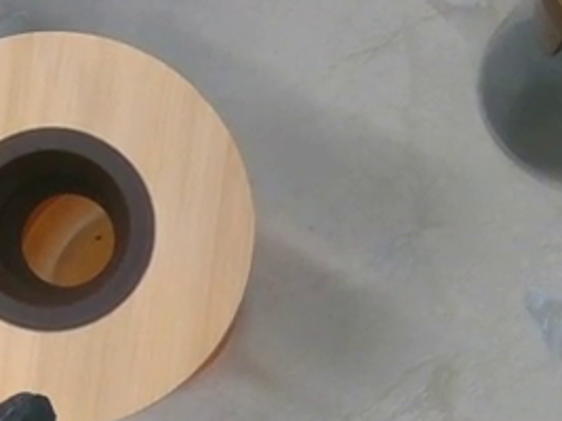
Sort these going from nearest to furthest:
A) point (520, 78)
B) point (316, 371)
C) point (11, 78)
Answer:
point (11, 78) < point (316, 371) < point (520, 78)

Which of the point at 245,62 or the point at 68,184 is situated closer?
the point at 68,184

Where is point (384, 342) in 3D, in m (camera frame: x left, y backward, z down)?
(-0.047, -0.407, 0.059)

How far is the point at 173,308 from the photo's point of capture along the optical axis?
0.271 m

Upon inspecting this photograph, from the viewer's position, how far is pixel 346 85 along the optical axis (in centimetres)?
43.6

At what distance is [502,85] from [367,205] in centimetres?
8.5

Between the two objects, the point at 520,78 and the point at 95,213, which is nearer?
the point at 95,213

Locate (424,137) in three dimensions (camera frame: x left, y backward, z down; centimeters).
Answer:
(-6.7, -42.9, -3.3)

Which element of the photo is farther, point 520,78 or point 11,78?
point 520,78

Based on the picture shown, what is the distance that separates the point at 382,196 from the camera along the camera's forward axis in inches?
16.65

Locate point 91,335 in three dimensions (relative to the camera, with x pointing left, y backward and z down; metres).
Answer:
(0.055, -0.269, 0.037)

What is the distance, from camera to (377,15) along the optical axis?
0.444 meters

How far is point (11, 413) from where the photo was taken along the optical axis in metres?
0.132

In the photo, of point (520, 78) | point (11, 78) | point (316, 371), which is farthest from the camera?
point (520, 78)

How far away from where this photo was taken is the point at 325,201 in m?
0.423

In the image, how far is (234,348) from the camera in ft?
1.343

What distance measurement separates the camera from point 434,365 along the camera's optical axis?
404mm

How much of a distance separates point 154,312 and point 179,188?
0.038 m

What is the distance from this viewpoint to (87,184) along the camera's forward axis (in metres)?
0.291

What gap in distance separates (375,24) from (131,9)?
0.379ft

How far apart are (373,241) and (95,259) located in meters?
0.155

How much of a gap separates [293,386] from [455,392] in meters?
0.073

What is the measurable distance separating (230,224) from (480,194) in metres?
0.180
